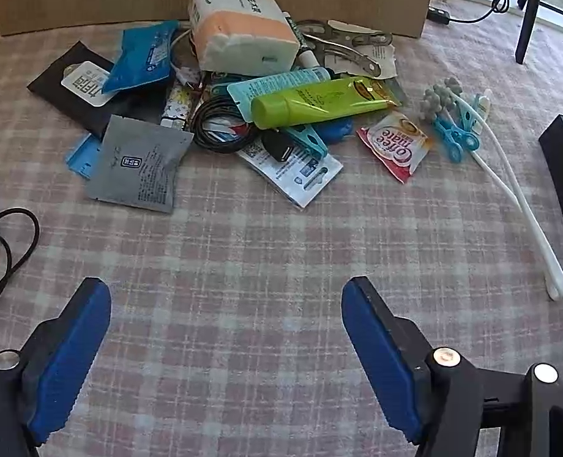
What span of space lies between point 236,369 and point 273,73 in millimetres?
244

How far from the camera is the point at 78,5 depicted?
1.075ft

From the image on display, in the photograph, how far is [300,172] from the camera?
29.5 centimetres

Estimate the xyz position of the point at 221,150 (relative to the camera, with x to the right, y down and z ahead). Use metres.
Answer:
(-0.047, -0.062, 0.289)

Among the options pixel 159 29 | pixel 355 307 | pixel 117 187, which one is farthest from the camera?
pixel 159 29

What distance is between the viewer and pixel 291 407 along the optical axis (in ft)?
0.762

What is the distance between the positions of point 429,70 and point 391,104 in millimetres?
98

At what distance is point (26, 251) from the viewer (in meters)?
0.247

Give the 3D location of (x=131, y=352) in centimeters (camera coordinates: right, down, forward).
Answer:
(-9.8, 8.8, 23.3)

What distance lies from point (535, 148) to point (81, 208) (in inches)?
18.23

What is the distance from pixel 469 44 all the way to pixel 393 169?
262mm

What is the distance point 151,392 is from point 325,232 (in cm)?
17.0

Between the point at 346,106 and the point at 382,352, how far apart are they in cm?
25.4

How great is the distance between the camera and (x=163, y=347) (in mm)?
237

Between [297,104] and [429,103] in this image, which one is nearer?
[297,104]

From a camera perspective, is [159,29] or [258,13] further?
[159,29]

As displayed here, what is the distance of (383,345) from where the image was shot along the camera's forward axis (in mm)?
88

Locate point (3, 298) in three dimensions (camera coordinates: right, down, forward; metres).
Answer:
(-0.210, 0.062, 0.229)

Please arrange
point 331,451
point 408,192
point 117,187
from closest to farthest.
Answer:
1. point 331,451
2. point 117,187
3. point 408,192

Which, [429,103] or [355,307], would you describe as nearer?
[355,307]

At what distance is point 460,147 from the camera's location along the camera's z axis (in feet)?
1.043

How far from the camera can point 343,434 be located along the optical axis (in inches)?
8.99

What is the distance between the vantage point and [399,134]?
0.317 meters
